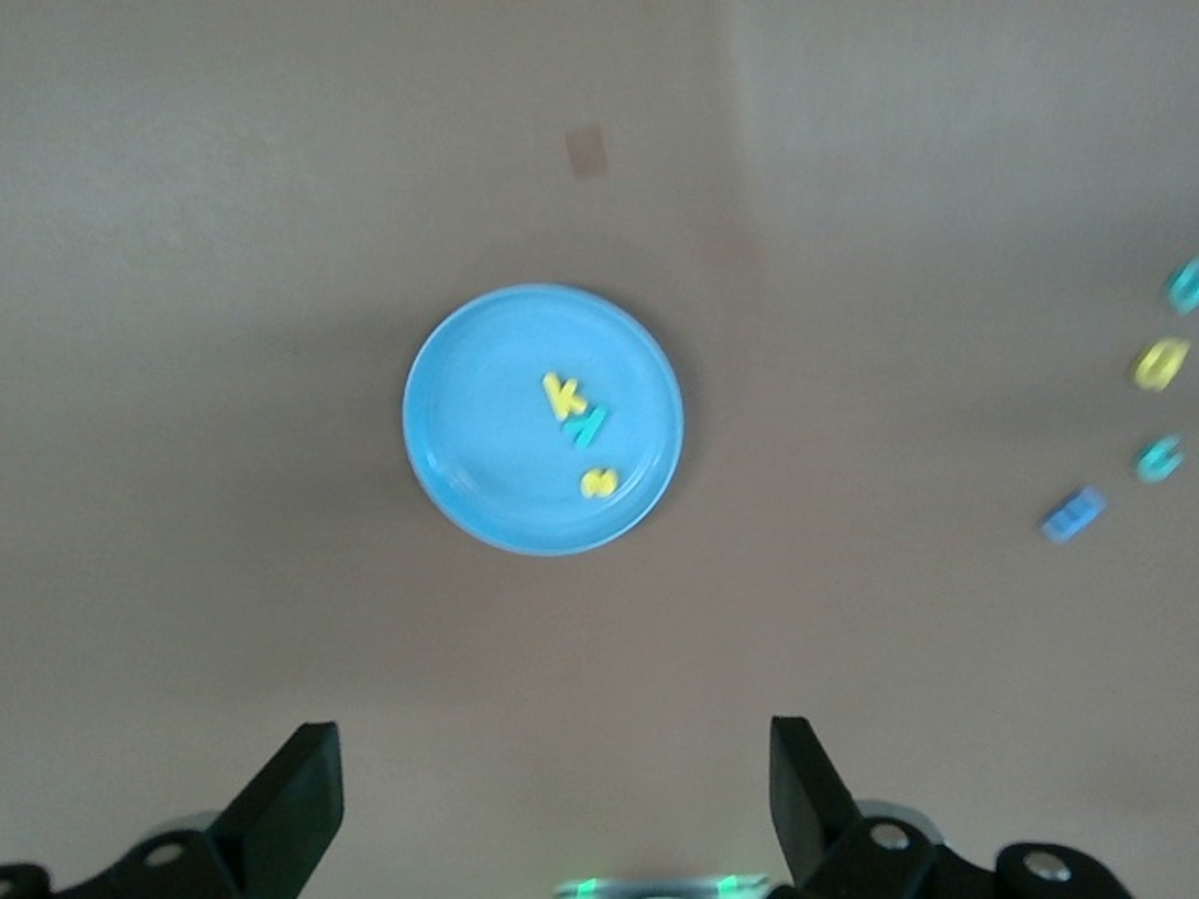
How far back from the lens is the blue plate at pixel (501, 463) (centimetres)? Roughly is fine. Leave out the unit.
54

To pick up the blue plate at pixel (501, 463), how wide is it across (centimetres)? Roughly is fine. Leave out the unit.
20

